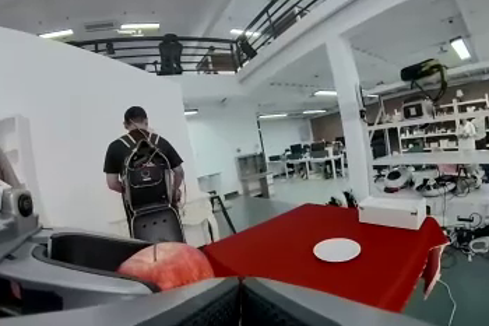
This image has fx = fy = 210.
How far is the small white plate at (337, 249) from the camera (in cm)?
68.2
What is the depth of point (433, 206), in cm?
248.2
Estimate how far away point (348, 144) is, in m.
2.54
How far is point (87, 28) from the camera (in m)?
4.37
